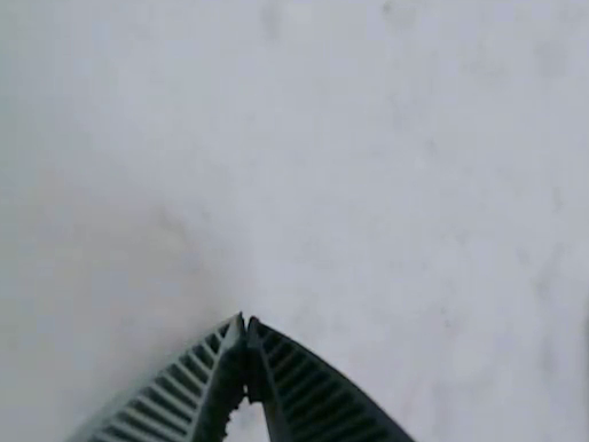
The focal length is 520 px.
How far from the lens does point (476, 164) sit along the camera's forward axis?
0.120 meters

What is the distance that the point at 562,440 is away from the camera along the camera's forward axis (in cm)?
12.9

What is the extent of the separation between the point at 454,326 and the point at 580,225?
0.118 ft

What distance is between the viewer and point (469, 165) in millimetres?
120

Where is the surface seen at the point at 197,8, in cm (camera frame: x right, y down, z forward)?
(-2.1, -4.6, 11.4)

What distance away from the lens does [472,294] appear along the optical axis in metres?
0.124

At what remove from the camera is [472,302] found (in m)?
0.124

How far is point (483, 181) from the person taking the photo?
0.121 m

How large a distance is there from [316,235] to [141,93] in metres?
0.051

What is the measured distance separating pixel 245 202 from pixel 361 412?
5.2cm

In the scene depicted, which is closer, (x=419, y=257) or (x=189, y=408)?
(x=189, y=408)

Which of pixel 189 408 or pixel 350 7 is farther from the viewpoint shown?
pixel 350 7

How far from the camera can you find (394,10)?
0.116m

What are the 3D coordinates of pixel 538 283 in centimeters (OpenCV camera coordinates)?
(5.6, 1.4, 12.4)

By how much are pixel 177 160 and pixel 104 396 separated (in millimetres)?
61

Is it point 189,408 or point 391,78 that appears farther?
point 391,78

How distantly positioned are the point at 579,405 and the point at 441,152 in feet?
0.228

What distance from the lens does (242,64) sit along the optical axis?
0.116 m

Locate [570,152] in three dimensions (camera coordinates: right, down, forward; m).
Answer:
(0.061, -0.015, 0.120)

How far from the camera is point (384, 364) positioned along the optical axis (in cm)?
12.6

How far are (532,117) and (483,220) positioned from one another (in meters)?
0.025
